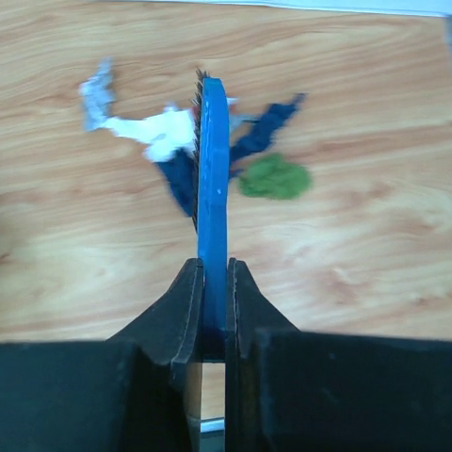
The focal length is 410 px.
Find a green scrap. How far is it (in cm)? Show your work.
Location: (273, 177)
Edges: (241, 172), (312, 180)
Apparent span = √((312 - 241)² + (180 - 172)²) = 71 px
True span ≈ 7.2 cm
Depth = focal length · true span / apparent span = 410 · 7.2 / 71 = 41.6 cm
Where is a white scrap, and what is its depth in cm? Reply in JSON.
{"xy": [152, 126], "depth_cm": 40.9}
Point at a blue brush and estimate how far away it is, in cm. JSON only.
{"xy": [213, 179], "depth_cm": 13.6}
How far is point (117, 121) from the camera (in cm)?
41.5
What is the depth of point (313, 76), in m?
0.420
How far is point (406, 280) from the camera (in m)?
0.410
